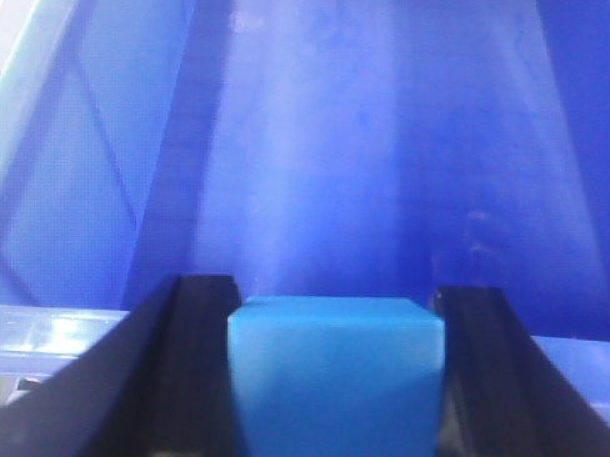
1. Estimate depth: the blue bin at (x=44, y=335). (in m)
0.195 m
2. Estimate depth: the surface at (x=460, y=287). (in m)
0.110 m
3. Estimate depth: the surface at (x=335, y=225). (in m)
0.415 m
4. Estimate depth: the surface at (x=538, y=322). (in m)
0.390 m
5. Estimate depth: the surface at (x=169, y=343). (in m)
0.094 m
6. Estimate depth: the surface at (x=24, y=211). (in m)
0.241 m
